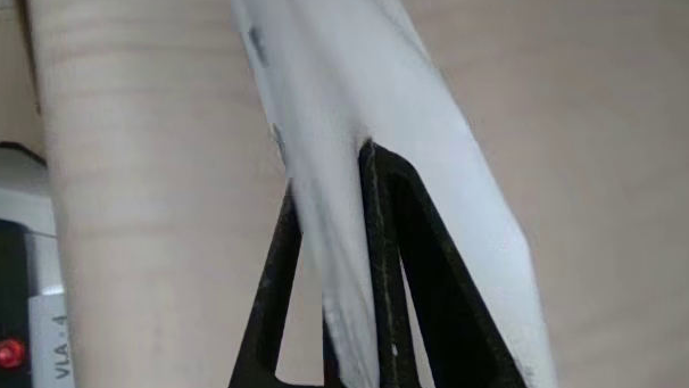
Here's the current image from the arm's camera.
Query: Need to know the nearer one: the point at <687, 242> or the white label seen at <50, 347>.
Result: The point at <687, 242>.
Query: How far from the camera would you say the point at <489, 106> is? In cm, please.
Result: Around 28.7 cm.
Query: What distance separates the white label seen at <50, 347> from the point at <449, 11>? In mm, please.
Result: Around 600 mm.
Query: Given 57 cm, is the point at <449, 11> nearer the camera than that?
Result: Yes.
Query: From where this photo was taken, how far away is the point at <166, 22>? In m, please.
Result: Around 0.273 m.
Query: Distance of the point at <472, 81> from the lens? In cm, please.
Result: Around 28.9 cm.
